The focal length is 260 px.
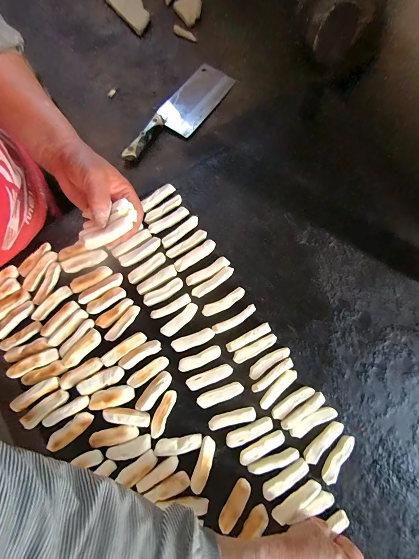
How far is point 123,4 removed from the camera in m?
0.668

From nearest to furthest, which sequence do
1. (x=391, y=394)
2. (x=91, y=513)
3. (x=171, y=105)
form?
(x=91, y=513) → (x=391, y=394) → (x=171, y=105)

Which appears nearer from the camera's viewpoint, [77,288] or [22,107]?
[22,107]

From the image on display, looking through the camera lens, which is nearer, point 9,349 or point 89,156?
point 89,156

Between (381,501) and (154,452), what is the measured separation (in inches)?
12.46

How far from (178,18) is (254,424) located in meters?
0.893

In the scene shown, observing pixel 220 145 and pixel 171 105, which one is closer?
pixel 220 145

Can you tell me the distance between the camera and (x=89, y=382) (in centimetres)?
38.5

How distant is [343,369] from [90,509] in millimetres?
354

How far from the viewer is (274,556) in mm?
248

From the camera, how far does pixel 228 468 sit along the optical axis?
1.201 ft

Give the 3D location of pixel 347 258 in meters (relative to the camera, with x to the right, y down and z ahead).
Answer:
(0.231, -0.035, 0.440)

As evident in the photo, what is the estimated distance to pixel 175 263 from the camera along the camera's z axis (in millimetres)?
426

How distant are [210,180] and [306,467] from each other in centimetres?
47.4

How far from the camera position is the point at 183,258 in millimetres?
429

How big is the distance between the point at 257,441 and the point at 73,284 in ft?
1.186

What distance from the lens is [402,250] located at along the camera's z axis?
44.3 centimetres

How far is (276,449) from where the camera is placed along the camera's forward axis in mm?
363

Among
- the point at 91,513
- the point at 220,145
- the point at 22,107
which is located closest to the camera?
the point at 91,513

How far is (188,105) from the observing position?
0.583 meters

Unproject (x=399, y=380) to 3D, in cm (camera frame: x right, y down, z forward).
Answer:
(28.3, 15.0, 39.3)

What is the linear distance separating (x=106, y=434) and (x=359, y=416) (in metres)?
0.360

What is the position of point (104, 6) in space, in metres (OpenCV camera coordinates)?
(-0.276, -0.715, 0.690)
